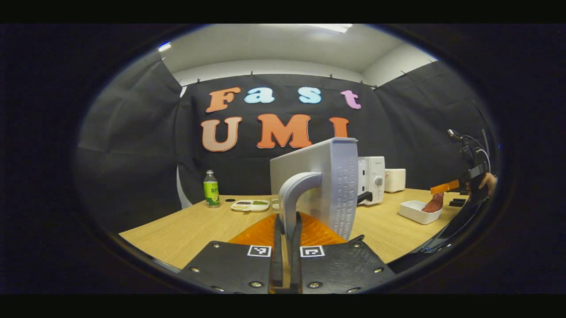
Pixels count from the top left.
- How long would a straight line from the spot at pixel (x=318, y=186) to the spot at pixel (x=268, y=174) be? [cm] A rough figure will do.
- Close to 86 cm.
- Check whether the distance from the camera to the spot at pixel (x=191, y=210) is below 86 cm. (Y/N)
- Y
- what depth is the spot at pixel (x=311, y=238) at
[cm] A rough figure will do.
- It's roughly 9 cm from the lens.
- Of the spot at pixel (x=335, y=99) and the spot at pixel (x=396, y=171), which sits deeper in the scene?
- The spot at pixel (x=335, y=99) is the more distant one.
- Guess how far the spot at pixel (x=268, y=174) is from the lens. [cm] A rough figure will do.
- Around 98 cm.
